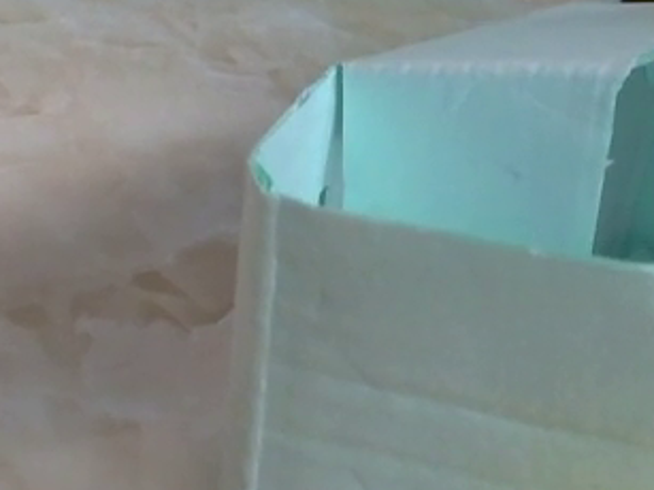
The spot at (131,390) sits 19.4 cm from the camera.
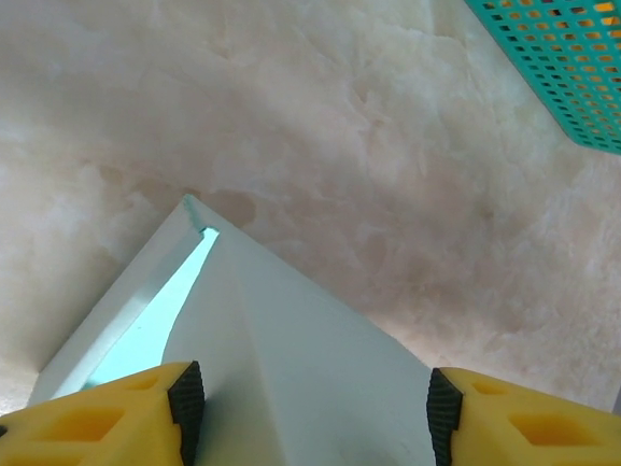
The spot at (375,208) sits 26.5 cm from the camera.
